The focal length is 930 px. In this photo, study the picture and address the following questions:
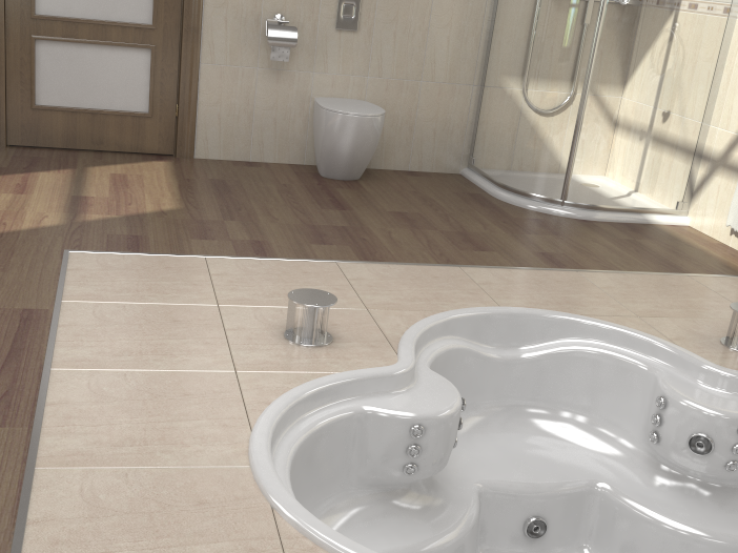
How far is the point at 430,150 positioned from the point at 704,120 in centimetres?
143

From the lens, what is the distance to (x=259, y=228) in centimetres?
387

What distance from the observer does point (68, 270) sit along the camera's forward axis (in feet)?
10.2

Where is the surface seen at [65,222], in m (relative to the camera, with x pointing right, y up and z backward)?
(-1.20, 0.22, -3.63)

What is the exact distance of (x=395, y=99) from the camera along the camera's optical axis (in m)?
5.18

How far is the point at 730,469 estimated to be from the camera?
2.86m

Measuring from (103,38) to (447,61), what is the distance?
184 cm

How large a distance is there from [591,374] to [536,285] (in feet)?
1.63

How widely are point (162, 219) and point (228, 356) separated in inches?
54.7

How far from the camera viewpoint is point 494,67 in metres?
5.09

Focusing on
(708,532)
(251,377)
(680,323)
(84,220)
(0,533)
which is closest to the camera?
(0,533)

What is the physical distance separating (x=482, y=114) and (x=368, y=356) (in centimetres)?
281

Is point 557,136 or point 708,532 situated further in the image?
point 557,136

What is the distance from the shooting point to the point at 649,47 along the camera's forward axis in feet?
14.7

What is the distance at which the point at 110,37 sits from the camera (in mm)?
4709

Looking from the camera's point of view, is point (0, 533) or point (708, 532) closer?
point (0, 533)

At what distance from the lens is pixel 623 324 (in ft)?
10.8

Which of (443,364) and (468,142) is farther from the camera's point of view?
(468,142)

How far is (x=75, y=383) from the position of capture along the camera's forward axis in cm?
234

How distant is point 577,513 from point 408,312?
840mm

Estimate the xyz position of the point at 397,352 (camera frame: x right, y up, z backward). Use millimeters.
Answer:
(85, -227, -2776)

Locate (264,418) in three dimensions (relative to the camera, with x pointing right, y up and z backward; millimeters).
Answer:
(-254, -346, -2244)

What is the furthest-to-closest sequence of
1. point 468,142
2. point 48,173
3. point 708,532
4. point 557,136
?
point 468,142 > point 557,136 > point 48,173 > point 708,532
